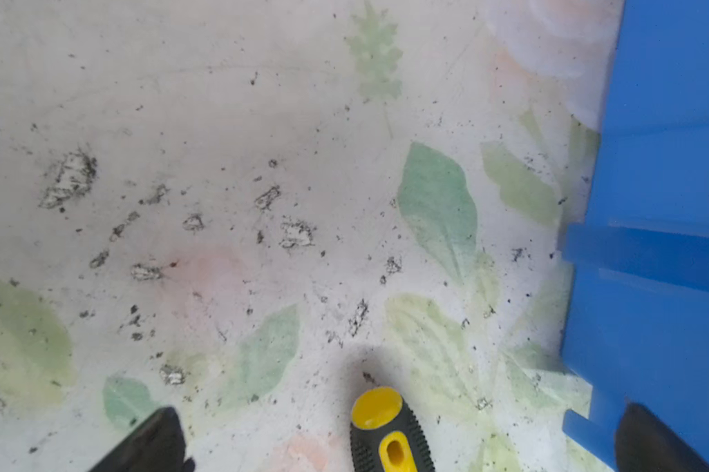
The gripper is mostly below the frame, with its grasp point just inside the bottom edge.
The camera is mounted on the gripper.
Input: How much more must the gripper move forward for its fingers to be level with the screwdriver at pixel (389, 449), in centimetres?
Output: 3.7 centimetres.
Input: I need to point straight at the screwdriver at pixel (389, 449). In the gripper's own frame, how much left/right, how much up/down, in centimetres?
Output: Left 0.4 centimetres; down 5.7 centimetres.
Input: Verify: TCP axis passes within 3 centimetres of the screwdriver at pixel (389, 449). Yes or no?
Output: No.
